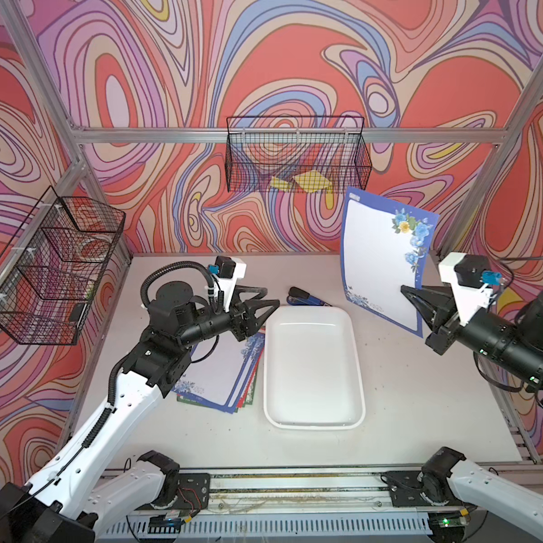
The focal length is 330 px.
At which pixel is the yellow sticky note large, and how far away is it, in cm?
(311, 181), 92.5 cm
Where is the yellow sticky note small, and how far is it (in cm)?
(284, 186), 85.1 cm
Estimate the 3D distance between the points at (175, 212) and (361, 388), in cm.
80.9
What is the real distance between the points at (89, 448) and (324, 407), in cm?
60.1
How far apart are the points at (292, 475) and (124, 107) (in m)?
1.016
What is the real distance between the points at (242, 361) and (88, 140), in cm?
75.3
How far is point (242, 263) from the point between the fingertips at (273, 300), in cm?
11.6
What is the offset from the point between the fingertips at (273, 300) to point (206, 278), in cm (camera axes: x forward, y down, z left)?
-10.7, -3.9, 11.0
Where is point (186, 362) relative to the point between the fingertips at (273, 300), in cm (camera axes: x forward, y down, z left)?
-10.6, 9.8, 14.3
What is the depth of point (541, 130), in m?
0.825
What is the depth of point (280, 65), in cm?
81.4
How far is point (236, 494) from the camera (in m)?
0.754
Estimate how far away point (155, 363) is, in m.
0.511
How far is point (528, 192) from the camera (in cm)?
85.9
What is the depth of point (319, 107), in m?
0.890
